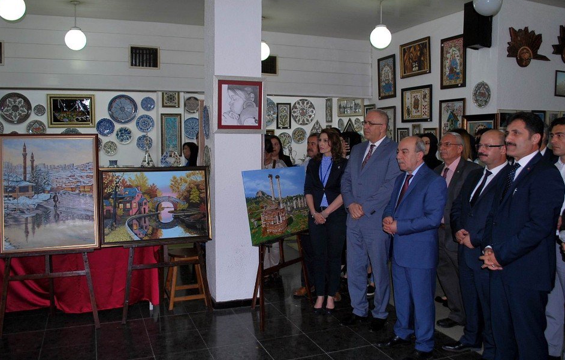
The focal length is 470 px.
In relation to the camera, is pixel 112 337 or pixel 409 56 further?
pixel 409 56

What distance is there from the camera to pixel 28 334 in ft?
12.7

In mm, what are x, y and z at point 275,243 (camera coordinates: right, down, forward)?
(-95, 842, 6164)

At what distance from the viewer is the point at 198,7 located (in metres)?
6.83

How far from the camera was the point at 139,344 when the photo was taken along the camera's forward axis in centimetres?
367

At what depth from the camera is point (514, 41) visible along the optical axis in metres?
6.25

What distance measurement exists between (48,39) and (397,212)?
6.38 meters

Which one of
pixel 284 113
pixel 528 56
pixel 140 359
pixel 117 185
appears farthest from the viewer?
pixel 284 113

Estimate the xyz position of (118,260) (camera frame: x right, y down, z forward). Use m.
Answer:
(-1.54, 0.75, 4.42)

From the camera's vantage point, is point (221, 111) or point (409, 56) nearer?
point (221, 111)

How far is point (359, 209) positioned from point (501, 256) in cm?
129

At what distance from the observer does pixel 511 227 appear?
2.78m

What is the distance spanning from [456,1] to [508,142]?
14.1 feet

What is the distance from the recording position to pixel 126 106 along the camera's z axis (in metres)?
7.99

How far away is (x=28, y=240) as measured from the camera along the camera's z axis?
3.89 meters

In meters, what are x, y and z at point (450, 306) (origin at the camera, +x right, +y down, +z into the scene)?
(1.47, 1.10, 4.06)

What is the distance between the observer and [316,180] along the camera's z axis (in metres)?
4.35

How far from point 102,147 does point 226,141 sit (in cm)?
429

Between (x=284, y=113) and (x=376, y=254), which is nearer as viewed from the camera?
(x=376, y=254)

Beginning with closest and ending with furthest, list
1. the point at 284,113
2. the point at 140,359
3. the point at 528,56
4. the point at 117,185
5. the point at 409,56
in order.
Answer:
the point at 140,359 < the point at 117,185 < the point at 528,56 < the point at 409,56 < the point at 284,113

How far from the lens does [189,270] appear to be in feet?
19.3

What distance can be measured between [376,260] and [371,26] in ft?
17.4

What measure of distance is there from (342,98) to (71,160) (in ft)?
21.0
